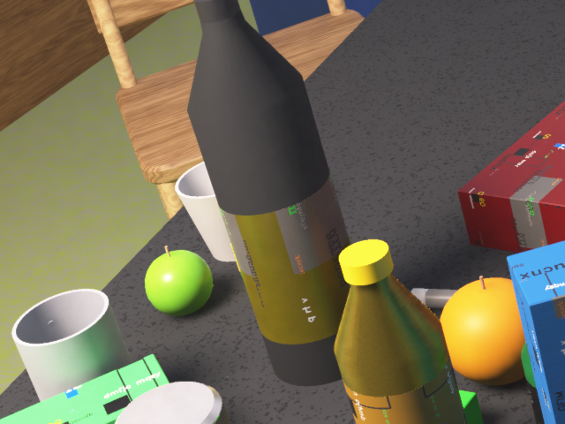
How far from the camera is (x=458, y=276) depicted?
44.21 inches

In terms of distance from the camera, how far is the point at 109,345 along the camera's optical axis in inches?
39.44

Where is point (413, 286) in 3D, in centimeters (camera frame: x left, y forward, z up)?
(-11.1, 112.9, -6.3)

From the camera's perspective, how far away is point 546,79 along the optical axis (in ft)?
4.70

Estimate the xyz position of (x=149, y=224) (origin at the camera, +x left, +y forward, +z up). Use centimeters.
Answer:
(28.5, 285.7, -2.7)

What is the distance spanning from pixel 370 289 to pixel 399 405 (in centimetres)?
7.3

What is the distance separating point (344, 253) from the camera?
79.2cm

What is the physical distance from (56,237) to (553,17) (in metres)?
1.60

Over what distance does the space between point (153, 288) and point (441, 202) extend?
285 millimetres

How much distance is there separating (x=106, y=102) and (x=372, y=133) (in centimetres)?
228.2

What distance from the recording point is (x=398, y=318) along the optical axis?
0.78 metres

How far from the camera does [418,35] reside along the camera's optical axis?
165.7cm

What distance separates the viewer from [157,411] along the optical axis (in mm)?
862

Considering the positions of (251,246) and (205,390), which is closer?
(205,390)

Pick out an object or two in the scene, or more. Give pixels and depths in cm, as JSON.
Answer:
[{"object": "mug", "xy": [75, 351], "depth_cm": 98.3}]

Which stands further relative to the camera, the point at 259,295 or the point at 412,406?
the point at 259,295

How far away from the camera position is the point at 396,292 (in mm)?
788

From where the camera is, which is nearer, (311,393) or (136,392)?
(136,392)
